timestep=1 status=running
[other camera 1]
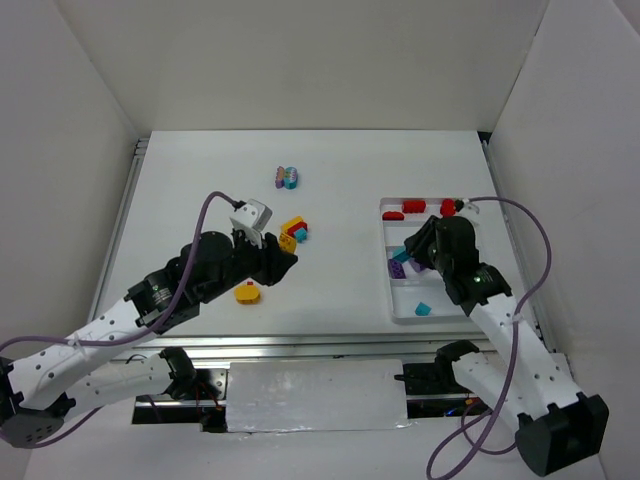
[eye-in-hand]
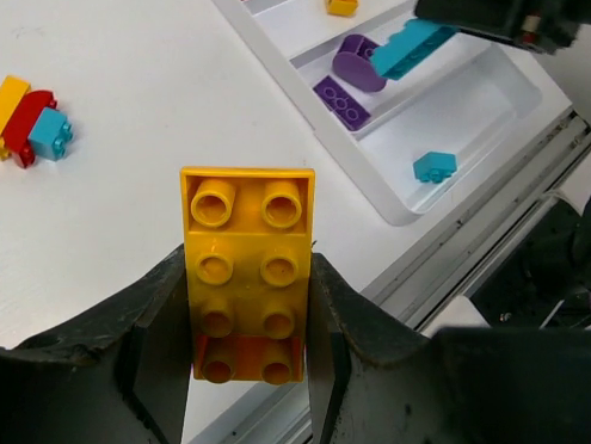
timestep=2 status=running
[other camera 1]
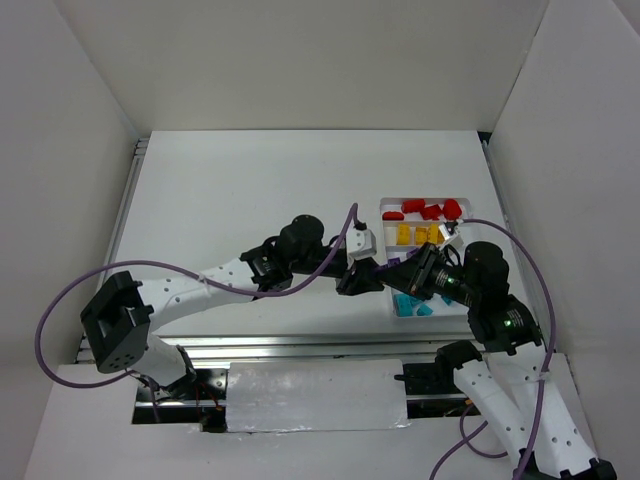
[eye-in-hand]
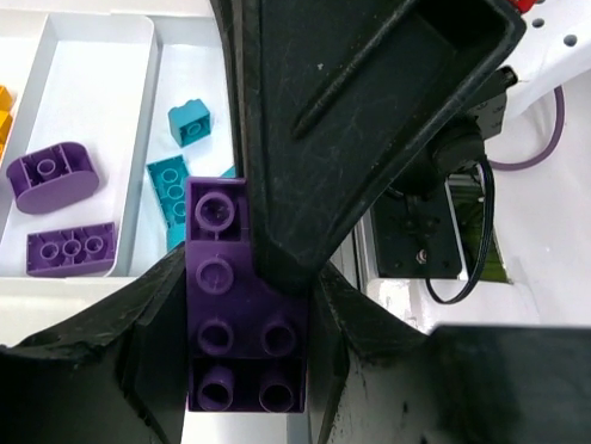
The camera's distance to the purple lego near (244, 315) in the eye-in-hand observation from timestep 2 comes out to 4.9 inches.
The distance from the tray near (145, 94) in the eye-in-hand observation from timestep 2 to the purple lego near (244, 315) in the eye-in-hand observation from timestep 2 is 13.4 inches.
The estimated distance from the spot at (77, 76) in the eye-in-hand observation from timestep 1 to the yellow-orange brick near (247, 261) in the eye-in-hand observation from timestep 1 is 15.3 inches.
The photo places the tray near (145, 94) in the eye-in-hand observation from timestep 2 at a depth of 16.2 inches.
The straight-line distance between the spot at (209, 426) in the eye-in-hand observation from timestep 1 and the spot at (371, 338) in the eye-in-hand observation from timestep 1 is 13.4 inches.
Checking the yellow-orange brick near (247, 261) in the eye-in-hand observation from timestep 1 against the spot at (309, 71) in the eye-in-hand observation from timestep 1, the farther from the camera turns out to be the spot at (309, 71) in the eye-in-hand observation from timestep 1.
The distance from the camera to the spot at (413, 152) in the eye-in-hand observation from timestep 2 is 4.3 inches.
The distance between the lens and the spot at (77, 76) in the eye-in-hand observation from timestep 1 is 16.6 inches.
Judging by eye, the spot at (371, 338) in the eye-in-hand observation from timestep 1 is 3.1 inches from the camera.
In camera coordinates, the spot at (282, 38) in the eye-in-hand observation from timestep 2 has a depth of 4.0 inches.
